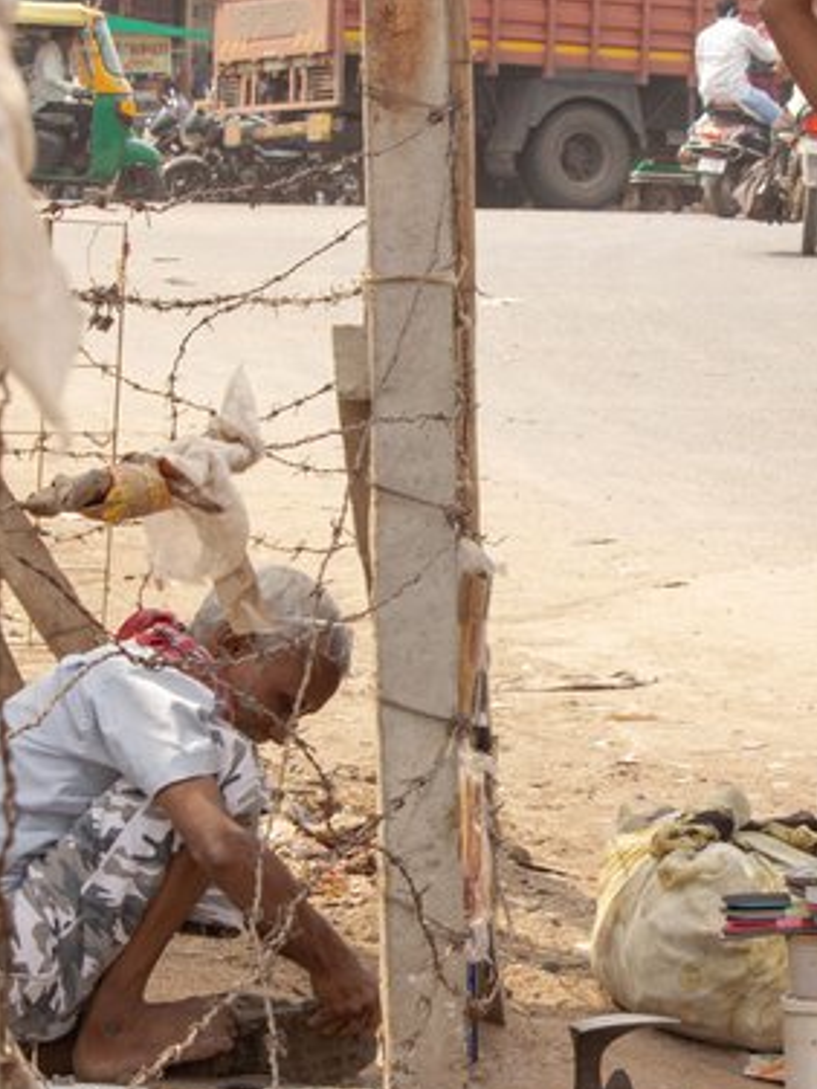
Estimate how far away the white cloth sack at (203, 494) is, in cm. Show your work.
Edge pixels: (236, 369), (231, 620)
Real size: about 35.3 cm
Size in pixels = sqrt((236 - 231)^2 + (620 - 369)^2) = 251 px
Focal length: about 3100 px
Distance = focal length * real size / size in pixels = 3100 * 35.3 / 251 = 436.0 cm
